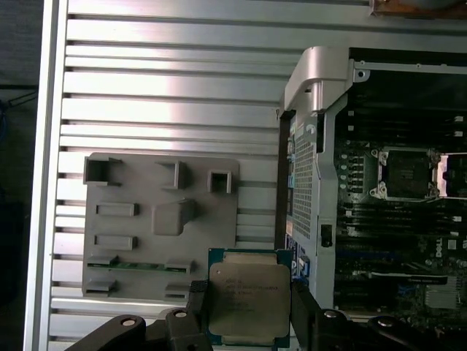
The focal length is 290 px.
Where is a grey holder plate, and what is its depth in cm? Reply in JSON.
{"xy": [161, 220], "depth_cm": 27.8}
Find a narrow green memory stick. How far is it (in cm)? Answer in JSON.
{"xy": [139, 265], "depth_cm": 40.9}
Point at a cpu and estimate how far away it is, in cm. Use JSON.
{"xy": [248, 296], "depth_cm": 15.1}
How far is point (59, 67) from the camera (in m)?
0.430
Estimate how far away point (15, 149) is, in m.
1.288
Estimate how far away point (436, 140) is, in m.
0.399
